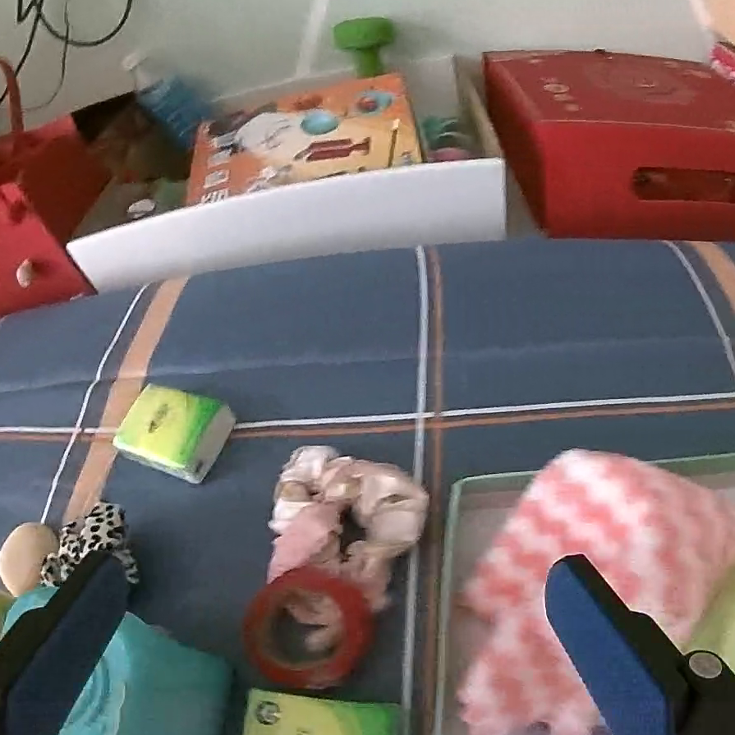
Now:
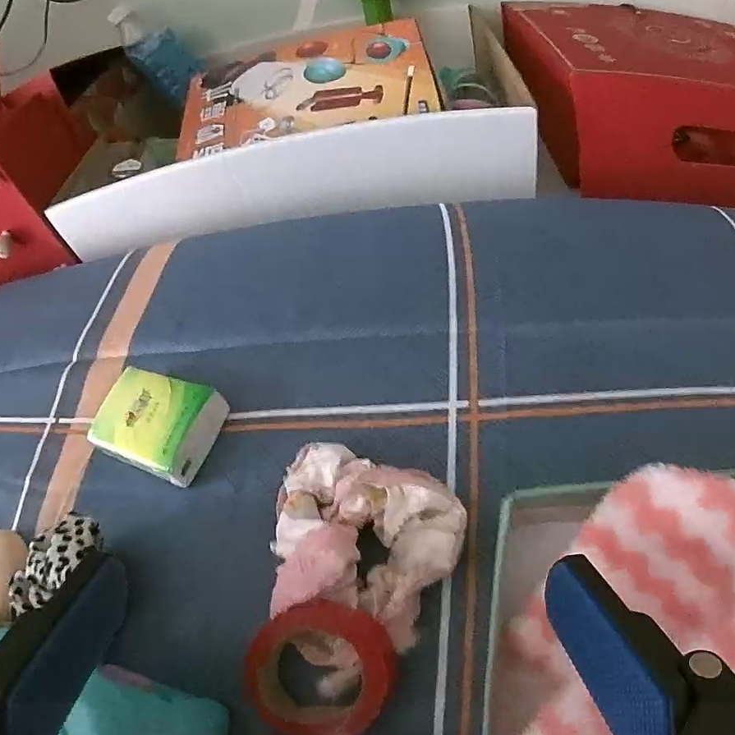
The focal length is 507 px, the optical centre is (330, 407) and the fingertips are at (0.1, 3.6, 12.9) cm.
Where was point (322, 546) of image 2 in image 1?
[310, 521]
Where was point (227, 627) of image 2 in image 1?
[231, 593]
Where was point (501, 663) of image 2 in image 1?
[454, 617]
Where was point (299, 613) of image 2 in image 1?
[291, 578]
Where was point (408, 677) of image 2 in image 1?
[381, 630]
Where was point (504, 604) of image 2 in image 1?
[457, 568]
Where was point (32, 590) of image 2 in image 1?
[63, 567]
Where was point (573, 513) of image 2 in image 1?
[514, 494]
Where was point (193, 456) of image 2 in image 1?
[205, 457]
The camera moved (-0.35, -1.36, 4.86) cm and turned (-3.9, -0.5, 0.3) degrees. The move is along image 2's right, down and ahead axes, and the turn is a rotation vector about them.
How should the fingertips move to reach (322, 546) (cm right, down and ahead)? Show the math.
Match in image 1: (310, 521)
Lens distortion: small
With the camera's turn undone = (310, 521) rotated by (3.9, 0.5, -0.3) degrees = (315, 485)
Shift in y = 485 - 546 = -61 px
Pixels from centre = 485 - 407 = 78 px
Depth = (focal length * move down - pixels from centre * move ahead) / shift = (507 * (-1.36) - 78 * 4.86) / (-61) = (-689.52 - 379.08) / (-61) = -1068.6 / (-61) = 17.5 cm
Right of the camera = (x - centre x) * depth / focal length = (322 - 330) * 17.5 / 507 = -0.3 cm
Down from the camera = (y - centre y) * depth / focal length = (546 - 407) * 17.5 / 507 = 4.8 cm
From the fingertips = (right, down, depth) - fingertips = (-0.3, 4.8, 17.5) - (0.1, 3.6, 12.9) = (-0.4, 1.2, 4.6) cm
Would closing now pinch that exact spot? no
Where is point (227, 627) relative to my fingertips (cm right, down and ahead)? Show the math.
Match in image 1: (231, 593)
Lens distortion: large, but it mostly cancels out here
With the camera's turn undone = (231, 593) rotated by (3.9, 0.5, -0.3) degrees = (239, 555)
Shift in y = 555 - 627 = -72 px
Pixels from centre = 555 - 407 = 148 px
Depth = (focal length * move down - pixels from centre * move ahead) / shift = (507 * (-1.36) - 148 * 4.86) / (-72) = (-689.52 - 719.28) / (-72) = -1408.8 / (-72) = 19.6 cm
Right of the camera ≈ -4.3 cm
Down from the camera ≈ 9.2 cm
From the fingertips = (right, down, depth) - fingertips = (-4.3, 9.2, 19.6) - (0.1, 3.6, 12.9) = (-4.4, 5.6, 6.7) cm
Would closing now pinch that exact spot? no
